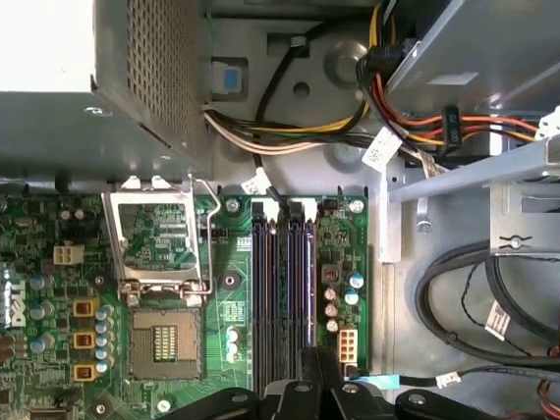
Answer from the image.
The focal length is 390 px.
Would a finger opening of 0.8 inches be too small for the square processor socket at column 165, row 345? yep
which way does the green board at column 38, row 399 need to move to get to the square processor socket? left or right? right
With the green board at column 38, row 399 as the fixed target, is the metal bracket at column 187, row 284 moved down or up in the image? down
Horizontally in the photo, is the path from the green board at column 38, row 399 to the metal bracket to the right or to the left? right
